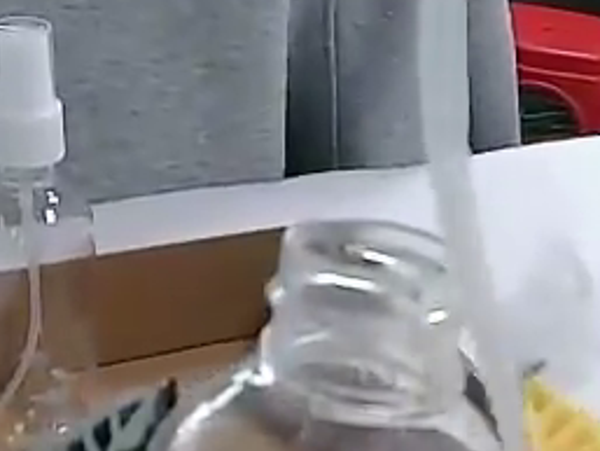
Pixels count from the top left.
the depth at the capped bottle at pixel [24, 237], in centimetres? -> Approx. 32.9 cm
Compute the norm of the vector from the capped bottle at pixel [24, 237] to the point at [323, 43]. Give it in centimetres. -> Approx. 26.5 cm
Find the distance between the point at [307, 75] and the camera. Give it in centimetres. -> Approx. 56.3 cm
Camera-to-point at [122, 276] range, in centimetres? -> Approx. 37.5 cm
